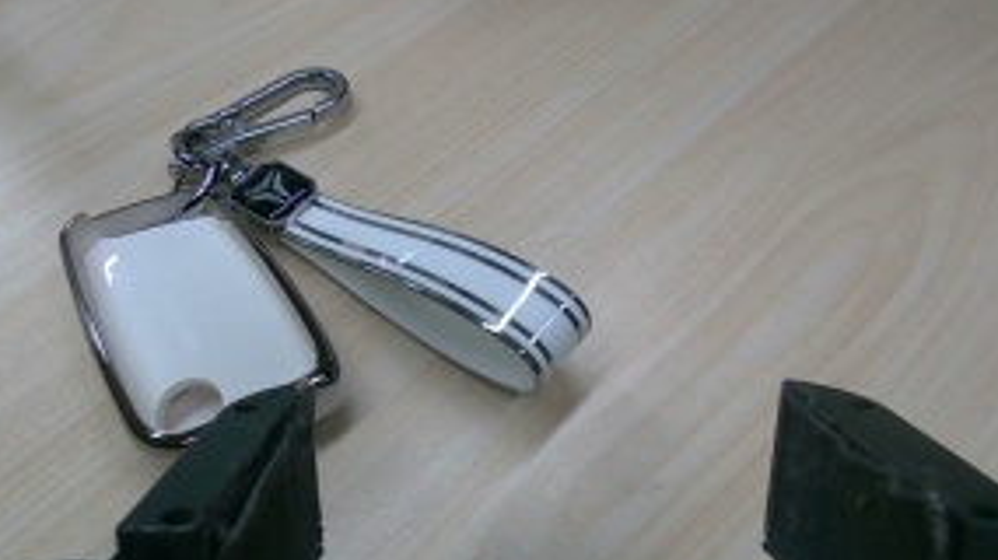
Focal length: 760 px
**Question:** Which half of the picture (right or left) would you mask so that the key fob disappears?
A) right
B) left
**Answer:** B)

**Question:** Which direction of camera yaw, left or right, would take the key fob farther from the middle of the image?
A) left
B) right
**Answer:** B)

